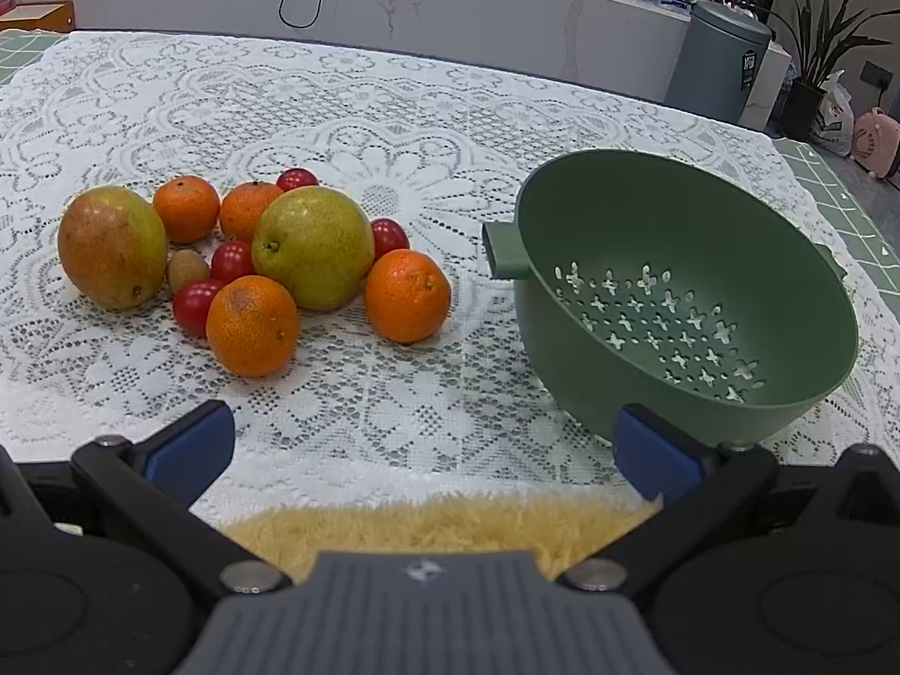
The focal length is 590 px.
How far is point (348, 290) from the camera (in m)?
0.30
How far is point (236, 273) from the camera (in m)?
0.30
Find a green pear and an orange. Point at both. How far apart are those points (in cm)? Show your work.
Green pear: pixel (314, 240), depth ≈ 28.5 cm
Orange: pixel (253, 319), depth ≈ 25.7 cm
Offset across the image ≈ 4.3 cm
Depth offset = 28.5 − 25.7 = 2.8 cm
Straight-line distance = √(offset across the image² + depth offset²) = √(4.3² + 2.8²) = 5.1 cm
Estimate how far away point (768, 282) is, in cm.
32.1
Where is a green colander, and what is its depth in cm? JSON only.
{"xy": [670, 294], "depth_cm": 36.8}
